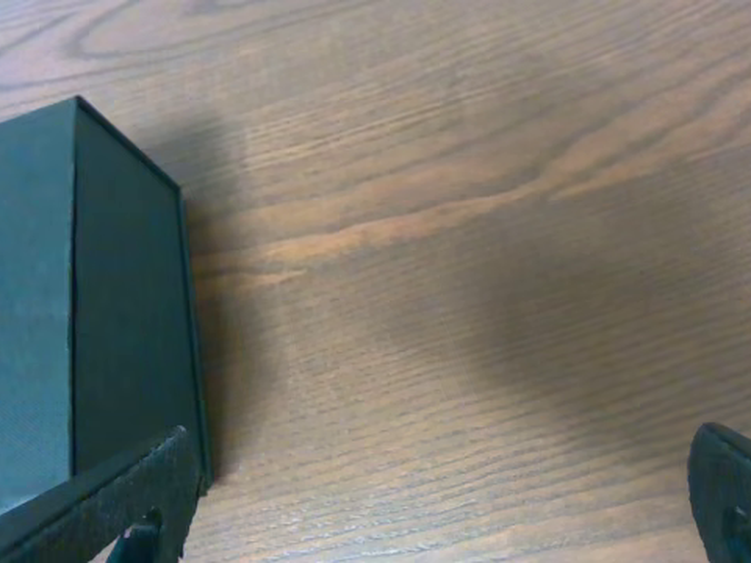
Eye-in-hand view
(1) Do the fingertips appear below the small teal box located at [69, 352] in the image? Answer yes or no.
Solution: yes
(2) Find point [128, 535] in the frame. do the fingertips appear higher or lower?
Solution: higher
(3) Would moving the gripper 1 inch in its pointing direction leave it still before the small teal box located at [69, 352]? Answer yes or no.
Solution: yes
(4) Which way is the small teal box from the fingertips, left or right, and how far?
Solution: 5.3 inches left
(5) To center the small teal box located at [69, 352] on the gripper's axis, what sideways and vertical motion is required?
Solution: 5.3 inches left, then 1.2 inches down
